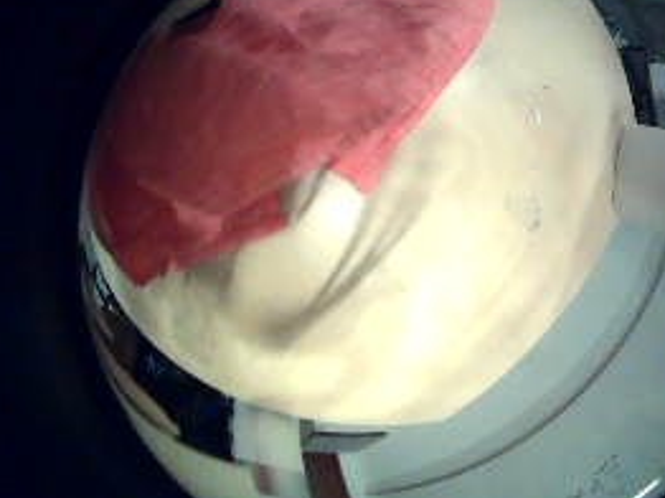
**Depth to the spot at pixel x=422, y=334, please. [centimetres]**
14.8 cm

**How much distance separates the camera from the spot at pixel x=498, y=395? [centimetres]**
44.1 cm

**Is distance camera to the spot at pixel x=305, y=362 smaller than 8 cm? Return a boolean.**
False

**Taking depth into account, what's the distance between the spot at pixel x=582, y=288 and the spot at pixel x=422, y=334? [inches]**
31.0 in

